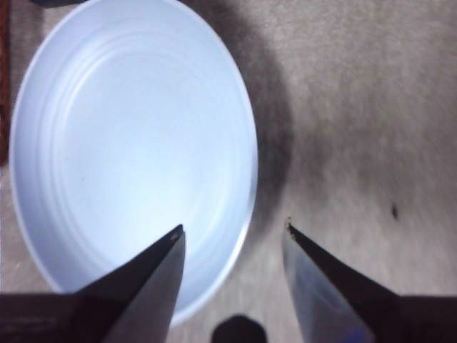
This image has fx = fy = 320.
For the gripper to line up with the plate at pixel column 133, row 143, what vertical move in the tool frame is needed? Tell me briefly.
Answer:
Should be 0.4 inches up.
how far left or right do the fingers have to go to be in line with the plate
Tell me briefly.
Answer:
Close to 2.7 inches left.
Along the line the hand is pointing, how far ahead of the fingertips does the plate lie? Answer in a sentence.
Answer:
The plate is 4.1 inches ahead.
